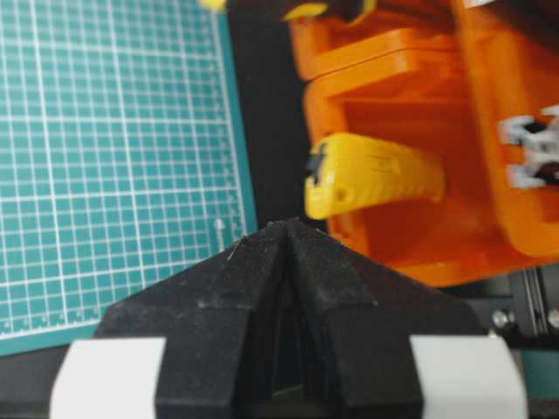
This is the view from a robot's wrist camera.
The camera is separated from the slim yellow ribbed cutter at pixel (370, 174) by 251 millimetres.
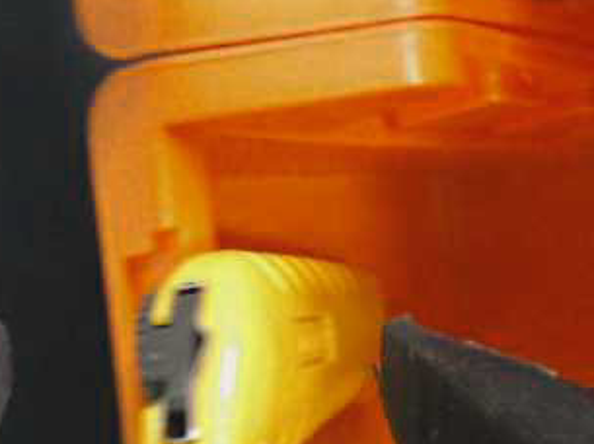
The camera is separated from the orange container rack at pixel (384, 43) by 187 millimetres.
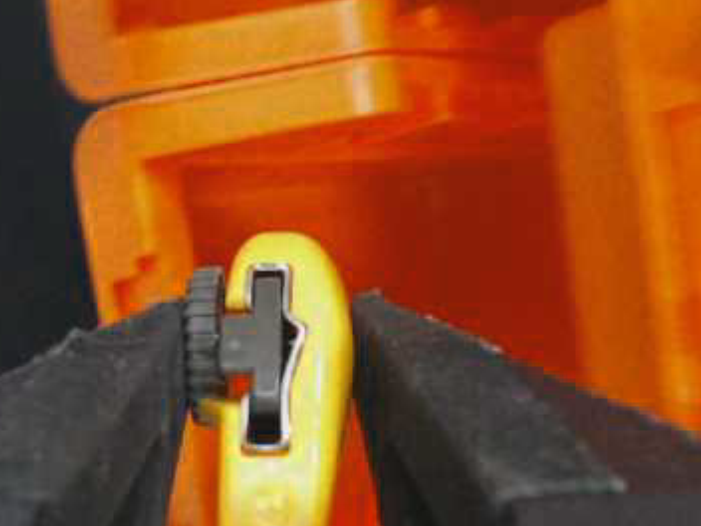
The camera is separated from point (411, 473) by 120 millimetres.
